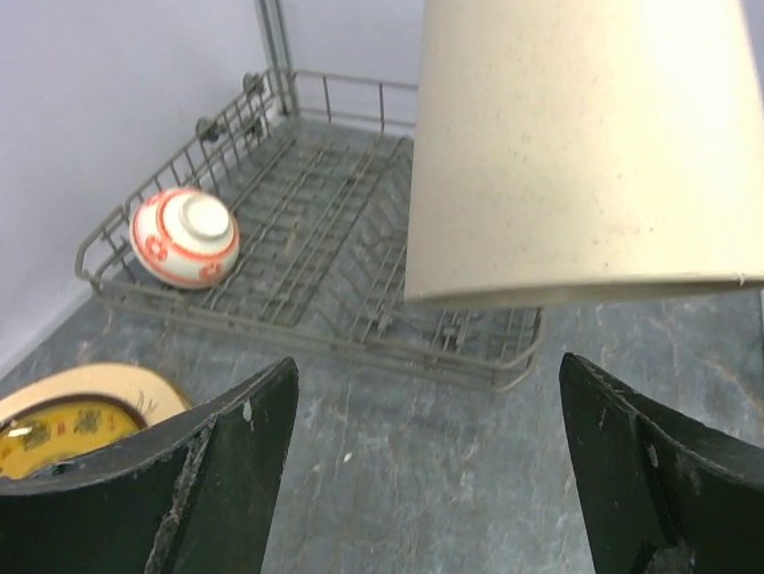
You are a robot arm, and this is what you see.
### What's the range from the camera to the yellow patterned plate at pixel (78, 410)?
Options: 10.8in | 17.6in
17.6in

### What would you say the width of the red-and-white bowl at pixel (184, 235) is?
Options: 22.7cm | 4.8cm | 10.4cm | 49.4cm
10.4cm

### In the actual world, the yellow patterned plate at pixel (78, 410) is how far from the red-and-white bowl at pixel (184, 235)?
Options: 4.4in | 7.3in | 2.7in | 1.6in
7.3in

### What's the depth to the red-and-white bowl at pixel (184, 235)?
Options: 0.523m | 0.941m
0.523m

